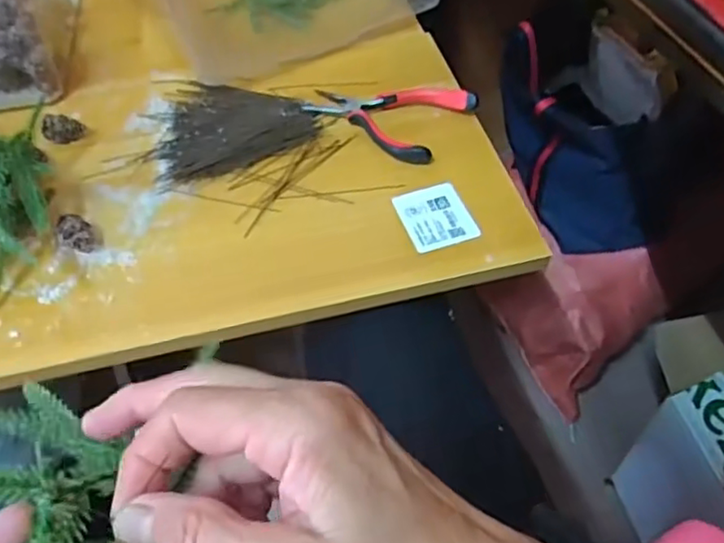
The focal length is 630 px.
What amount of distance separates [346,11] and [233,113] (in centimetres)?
18.2

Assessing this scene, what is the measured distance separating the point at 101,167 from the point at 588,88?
1.975 ft

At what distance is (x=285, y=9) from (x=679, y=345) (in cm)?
54.5

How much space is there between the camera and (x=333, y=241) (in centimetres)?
47.4

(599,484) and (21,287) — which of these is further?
(599,484)

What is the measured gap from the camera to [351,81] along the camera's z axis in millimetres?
574

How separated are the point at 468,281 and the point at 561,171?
0.347 meters

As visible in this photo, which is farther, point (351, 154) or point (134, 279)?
point (351, 154)

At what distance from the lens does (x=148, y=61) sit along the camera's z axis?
629 millimetres

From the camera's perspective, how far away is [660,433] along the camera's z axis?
694mm

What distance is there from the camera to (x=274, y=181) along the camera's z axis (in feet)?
1.653

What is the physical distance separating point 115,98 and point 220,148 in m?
0.136

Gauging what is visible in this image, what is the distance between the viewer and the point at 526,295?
856mm

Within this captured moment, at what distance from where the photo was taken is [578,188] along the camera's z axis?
2.400 ft

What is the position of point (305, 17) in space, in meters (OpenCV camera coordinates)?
(-0.057, -0.256, 0.639)

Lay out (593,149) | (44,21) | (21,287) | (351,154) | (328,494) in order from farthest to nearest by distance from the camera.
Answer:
(593,149)
(44,21)
(351,154)
(21,287)
(328,494)

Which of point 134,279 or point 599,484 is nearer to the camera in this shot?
point 134,279

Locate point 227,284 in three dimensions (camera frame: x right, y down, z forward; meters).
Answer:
(-0.097, 0.009, 0.455)

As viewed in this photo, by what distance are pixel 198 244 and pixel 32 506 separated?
0.293 m

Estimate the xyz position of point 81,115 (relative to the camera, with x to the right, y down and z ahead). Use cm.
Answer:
(-25.1, -14.0, 56.9)

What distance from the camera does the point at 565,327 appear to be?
82.9cm

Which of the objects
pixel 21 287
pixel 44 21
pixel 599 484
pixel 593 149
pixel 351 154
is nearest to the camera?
pixel 21 287

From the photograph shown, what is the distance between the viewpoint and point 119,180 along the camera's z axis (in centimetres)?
51.5
